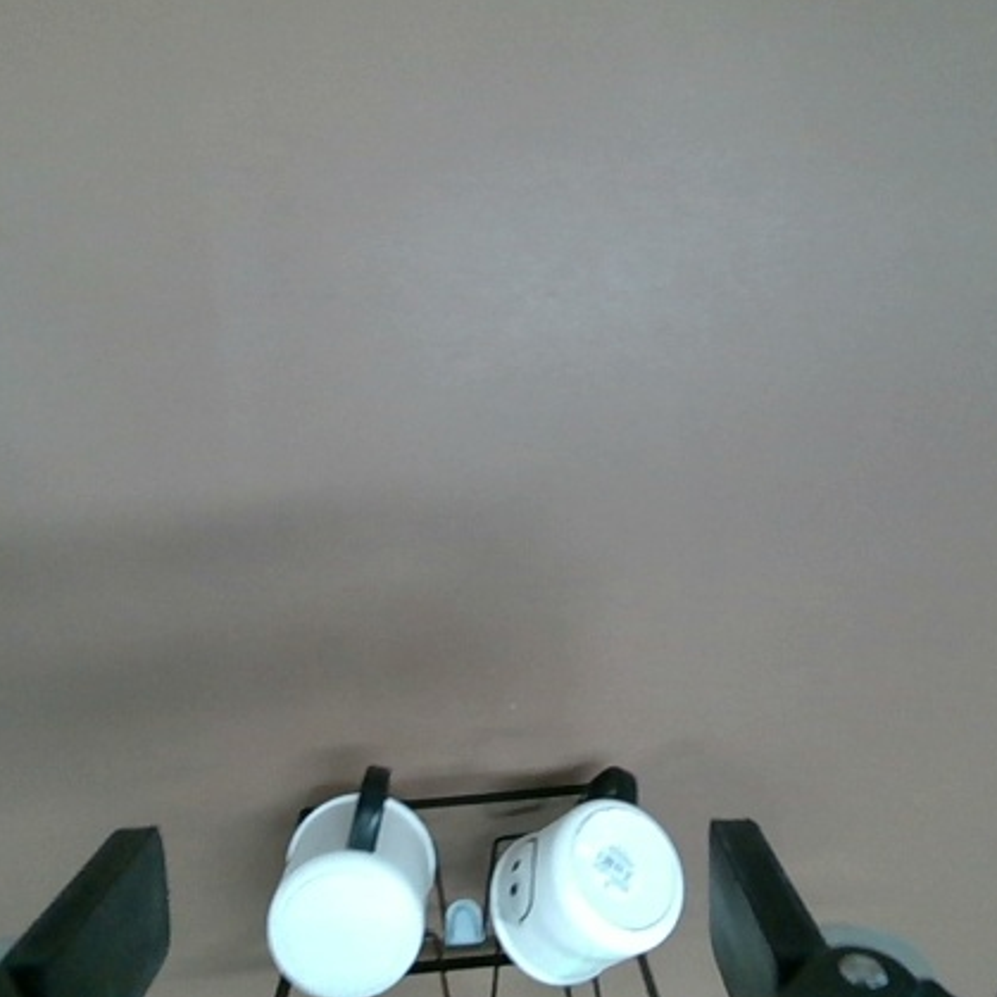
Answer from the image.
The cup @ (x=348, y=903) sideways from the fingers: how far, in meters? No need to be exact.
left by 0.07m
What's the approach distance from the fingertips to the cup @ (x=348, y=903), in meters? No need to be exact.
0.33m
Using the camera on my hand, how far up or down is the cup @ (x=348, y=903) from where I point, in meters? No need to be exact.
down by 0.21m
